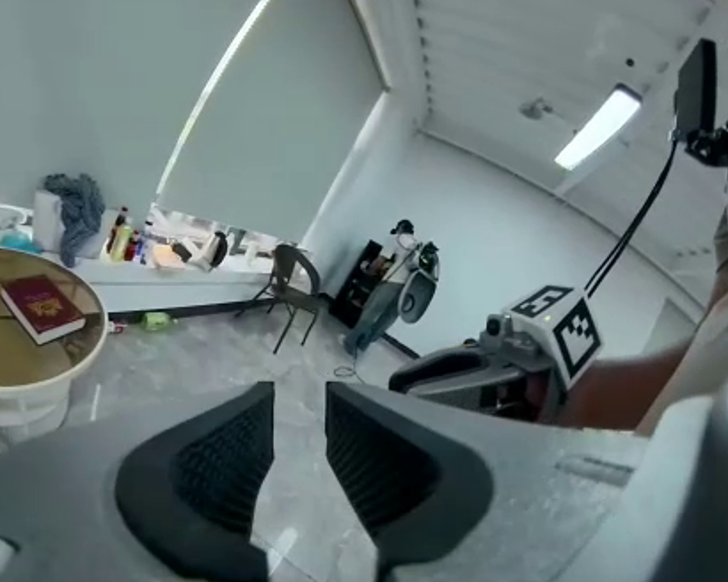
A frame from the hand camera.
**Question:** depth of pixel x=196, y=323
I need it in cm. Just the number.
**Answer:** 158.1

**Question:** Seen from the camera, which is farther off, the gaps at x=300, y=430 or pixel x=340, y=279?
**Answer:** pixel x=340, y=279

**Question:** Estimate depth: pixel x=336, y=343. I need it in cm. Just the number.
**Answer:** 272.4

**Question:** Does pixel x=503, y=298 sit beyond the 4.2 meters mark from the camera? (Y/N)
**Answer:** N

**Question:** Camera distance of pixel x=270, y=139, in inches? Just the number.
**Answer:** 60.4

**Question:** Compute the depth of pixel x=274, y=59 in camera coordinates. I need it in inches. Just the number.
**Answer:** 45.9

